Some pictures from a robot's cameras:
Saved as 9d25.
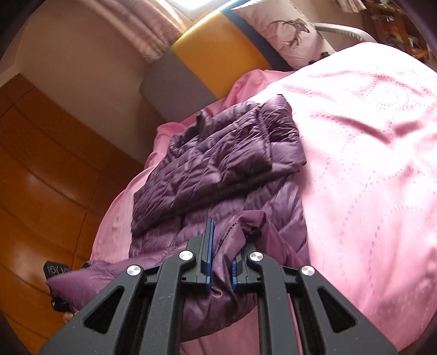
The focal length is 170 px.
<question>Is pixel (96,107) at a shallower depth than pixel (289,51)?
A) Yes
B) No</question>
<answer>B)</answer>
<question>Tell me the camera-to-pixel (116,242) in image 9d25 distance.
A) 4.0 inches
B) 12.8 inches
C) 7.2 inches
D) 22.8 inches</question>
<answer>D)</answer>
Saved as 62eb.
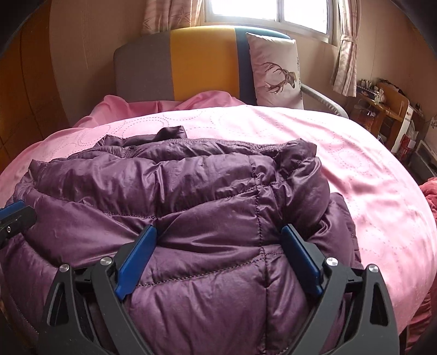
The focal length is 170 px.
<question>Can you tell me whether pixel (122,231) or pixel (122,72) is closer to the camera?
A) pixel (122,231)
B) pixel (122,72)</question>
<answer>A)</answer>
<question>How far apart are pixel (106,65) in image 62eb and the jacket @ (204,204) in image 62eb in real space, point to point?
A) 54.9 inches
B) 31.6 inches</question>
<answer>A)</answer>
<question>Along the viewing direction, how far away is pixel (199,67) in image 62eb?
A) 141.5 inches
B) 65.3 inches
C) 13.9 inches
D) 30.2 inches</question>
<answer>D)</answer>
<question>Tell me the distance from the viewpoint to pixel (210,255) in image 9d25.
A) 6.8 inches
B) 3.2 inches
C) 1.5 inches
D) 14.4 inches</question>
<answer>B)</answer>
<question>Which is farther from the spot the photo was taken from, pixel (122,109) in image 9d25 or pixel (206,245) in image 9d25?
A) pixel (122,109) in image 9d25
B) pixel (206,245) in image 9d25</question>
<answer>A)</answer>
